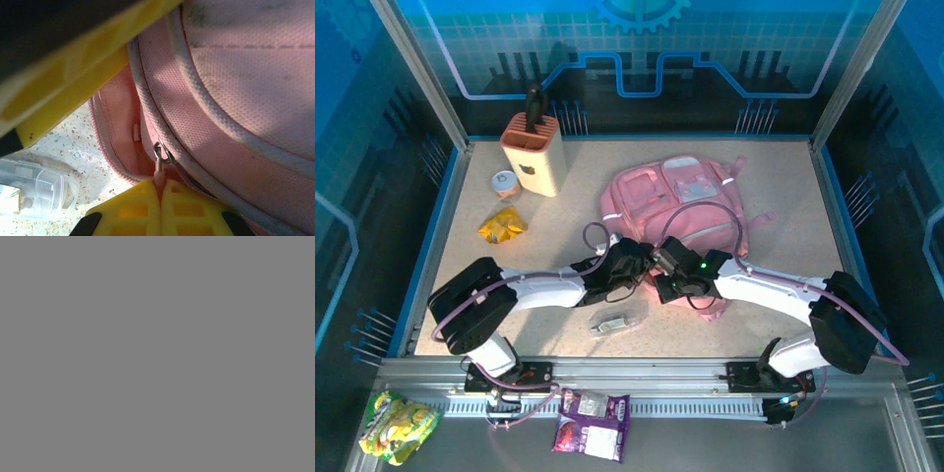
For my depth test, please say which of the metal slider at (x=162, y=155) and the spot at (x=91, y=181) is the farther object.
the spot at (x=91, y=181)
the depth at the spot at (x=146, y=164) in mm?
105 millimetres
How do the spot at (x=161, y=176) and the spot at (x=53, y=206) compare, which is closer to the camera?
the spot at (x=161, y=176)
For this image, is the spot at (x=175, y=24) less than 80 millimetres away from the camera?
yes
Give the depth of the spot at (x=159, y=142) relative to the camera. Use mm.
85 millimetres
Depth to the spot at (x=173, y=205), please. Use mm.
69 millimetres
